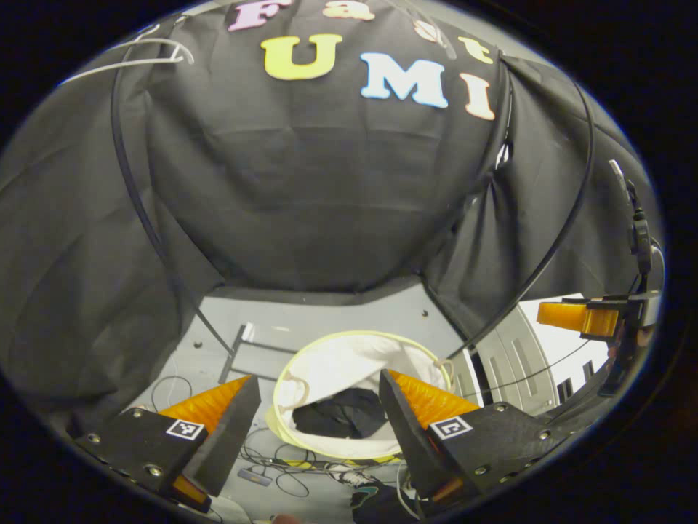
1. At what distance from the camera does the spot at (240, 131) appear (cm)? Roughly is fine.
~67 cm.
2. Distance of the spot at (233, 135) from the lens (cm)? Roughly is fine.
~67 cm.
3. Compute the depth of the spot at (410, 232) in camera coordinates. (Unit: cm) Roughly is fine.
~103 cm.
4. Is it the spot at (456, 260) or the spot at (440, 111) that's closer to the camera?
The spot at (440, 111).
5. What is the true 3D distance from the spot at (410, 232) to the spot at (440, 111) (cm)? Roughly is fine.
~64 cm.
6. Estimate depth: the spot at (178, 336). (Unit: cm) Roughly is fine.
~88 cm.
